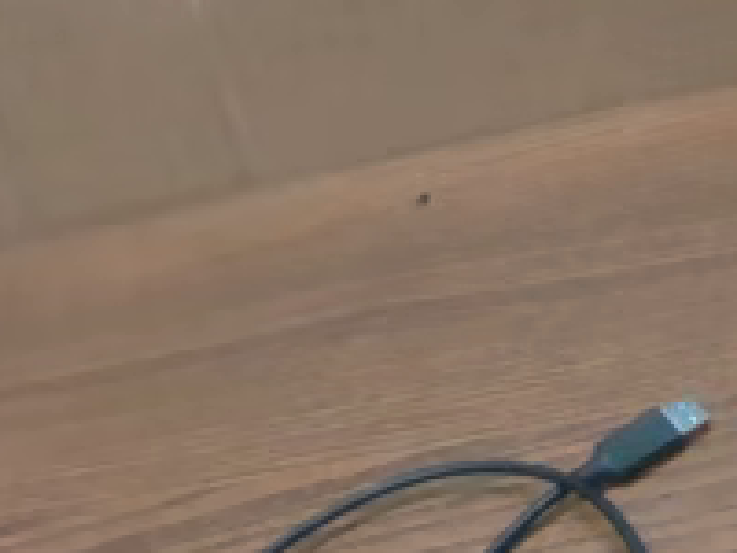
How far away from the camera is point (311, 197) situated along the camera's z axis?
626 millimetres

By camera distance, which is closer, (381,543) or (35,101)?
(381,543)

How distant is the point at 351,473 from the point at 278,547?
0.132 feet

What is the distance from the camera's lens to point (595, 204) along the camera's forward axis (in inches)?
21.03

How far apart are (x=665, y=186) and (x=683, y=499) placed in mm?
204

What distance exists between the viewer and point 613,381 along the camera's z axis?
0.419 meters

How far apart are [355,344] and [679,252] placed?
13.7cm

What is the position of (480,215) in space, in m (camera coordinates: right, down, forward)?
(0.053, -0.029, 0.556)

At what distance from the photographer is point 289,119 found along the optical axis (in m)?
0.642

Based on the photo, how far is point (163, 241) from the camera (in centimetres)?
63.3

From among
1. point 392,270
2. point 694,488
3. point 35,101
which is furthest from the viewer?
point 35,101

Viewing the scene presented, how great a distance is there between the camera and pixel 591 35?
23.47 inches

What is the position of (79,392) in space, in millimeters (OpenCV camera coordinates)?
(-120, 48, 525)

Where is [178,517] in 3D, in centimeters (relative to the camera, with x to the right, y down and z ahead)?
(-6.4, 8.2, 42.8)

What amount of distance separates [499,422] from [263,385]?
10.8 centimetres

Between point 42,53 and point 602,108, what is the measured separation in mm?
296

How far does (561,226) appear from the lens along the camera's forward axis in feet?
1.727

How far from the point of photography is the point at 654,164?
1.801ft

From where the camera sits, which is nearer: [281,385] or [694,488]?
[694,488]

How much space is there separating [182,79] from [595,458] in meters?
0.352

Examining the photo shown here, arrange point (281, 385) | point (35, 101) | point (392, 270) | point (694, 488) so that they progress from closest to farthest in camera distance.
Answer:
point (694, 488) → point (281, 385) → point (392, 270) → point (35, 101)

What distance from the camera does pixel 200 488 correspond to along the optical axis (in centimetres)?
43.9
